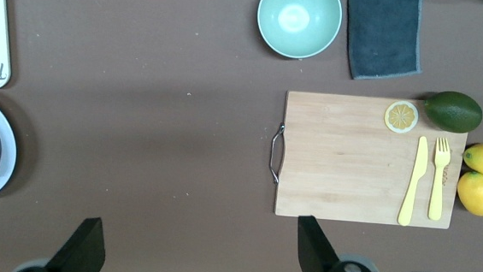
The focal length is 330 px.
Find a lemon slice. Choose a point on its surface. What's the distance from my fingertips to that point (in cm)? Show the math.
Where the fingertips would meet: pixel (201, 221), depth ≈ 16.4 cm
Lemon slice: pixel (401, 115), depth ≈ 58.5 cm
Ahead = object depth − fingertip depth = 58.5 − 16.4 = 42.1 cm
Right of the fingertips ≈ 32.7 cm
Down from the fingertips ≈ -3.5 cm
Straight-line distance = √(ahead² + right² + down²) = √(42.1² + 32.7² + (-3.5)²) = 53.4 cm
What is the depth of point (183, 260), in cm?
65.7
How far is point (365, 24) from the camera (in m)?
0.571
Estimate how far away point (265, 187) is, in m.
0.626
